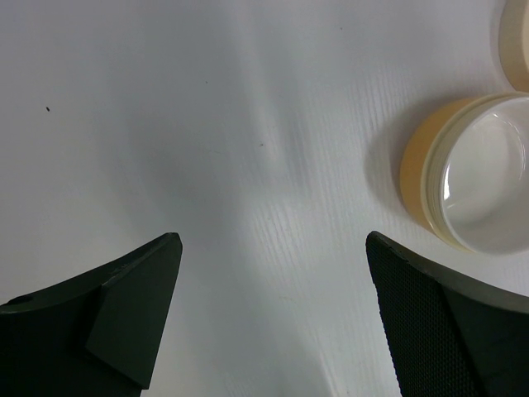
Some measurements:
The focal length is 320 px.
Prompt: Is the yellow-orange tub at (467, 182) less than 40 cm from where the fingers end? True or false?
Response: True

